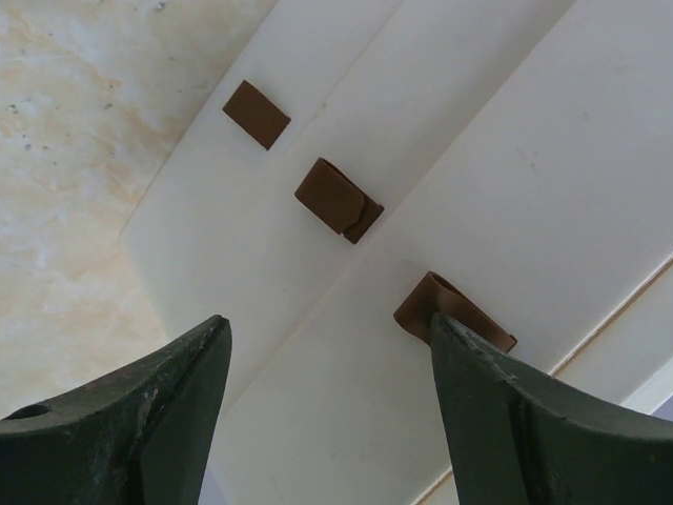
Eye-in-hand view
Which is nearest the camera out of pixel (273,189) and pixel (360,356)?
pixel (360,356)
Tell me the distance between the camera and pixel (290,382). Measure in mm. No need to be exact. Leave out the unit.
204
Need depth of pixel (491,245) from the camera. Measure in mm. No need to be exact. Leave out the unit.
167
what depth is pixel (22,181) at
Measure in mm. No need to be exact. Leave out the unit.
235
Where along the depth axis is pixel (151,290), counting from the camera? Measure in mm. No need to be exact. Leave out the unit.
273
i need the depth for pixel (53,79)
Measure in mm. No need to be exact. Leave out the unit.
213
